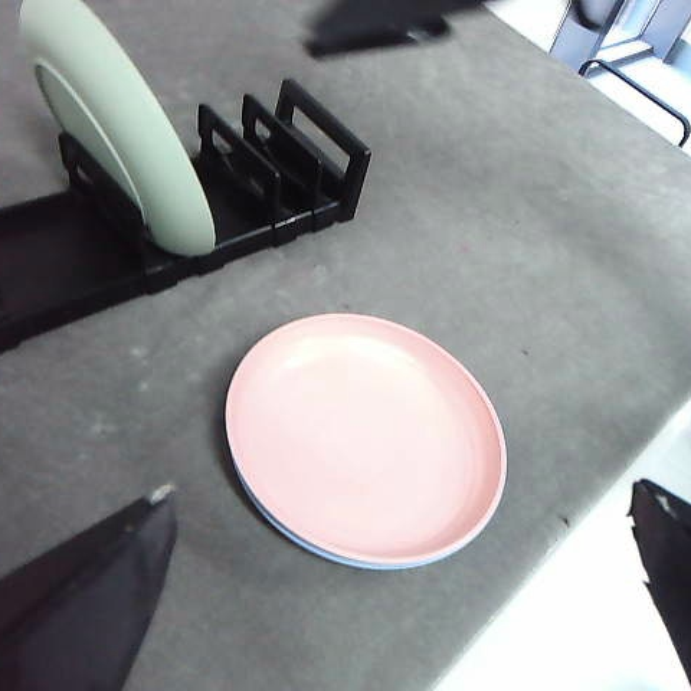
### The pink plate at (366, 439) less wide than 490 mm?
yes

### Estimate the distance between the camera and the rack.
about 469 mm

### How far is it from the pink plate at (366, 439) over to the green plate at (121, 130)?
about 256 mm

